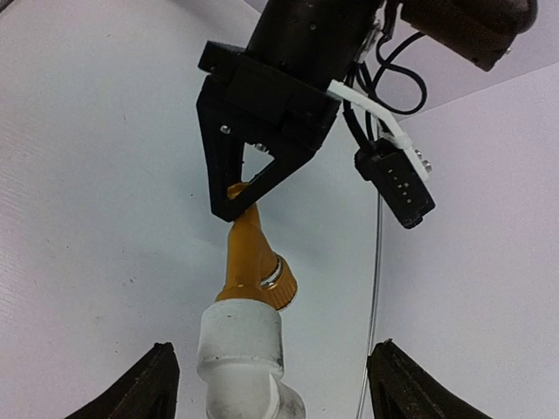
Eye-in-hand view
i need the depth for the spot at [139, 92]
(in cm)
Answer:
30.5 centimeters
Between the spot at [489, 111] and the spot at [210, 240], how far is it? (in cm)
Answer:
62.8 centimeters
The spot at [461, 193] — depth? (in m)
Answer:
0.518 meters
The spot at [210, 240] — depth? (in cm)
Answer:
33.2 centimeters
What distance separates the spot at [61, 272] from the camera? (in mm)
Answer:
219 millimeters
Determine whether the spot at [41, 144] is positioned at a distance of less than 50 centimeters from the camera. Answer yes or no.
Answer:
Yes
